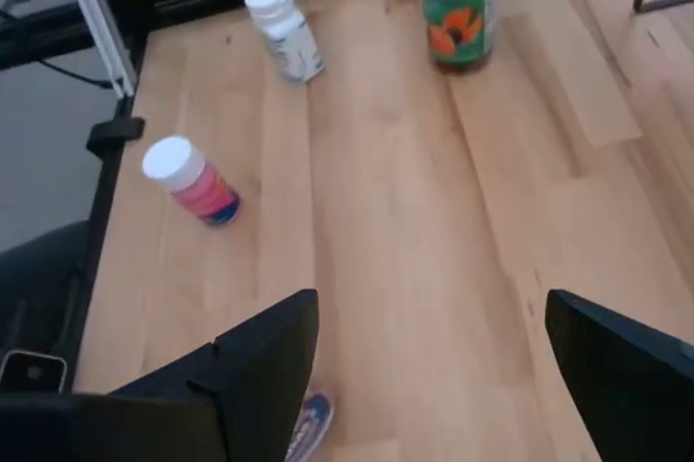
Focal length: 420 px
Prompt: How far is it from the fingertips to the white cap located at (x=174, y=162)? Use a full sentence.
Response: The distance from the fingertips to the white cap located at (x=174, y=162) is 10.2 in.

